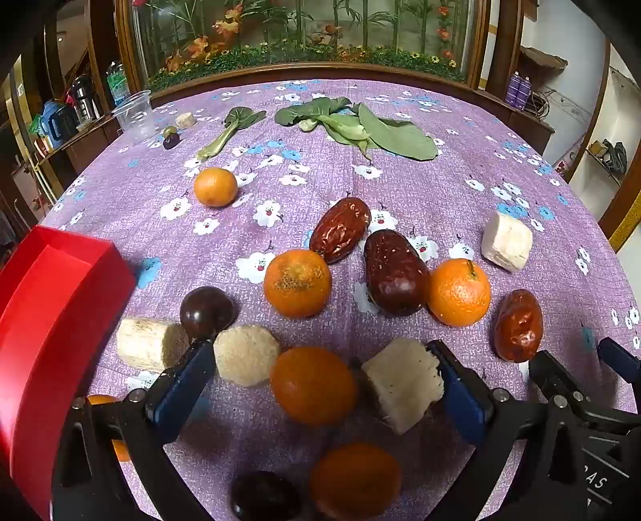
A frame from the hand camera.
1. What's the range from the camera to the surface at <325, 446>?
Estimated at 8.6 cm.
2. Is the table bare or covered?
The table is covered with a cloth.
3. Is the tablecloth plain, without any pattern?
No, the tablecloth has a floral pattern.
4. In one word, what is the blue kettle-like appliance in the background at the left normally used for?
Boiling
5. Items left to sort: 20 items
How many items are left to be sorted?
20 items
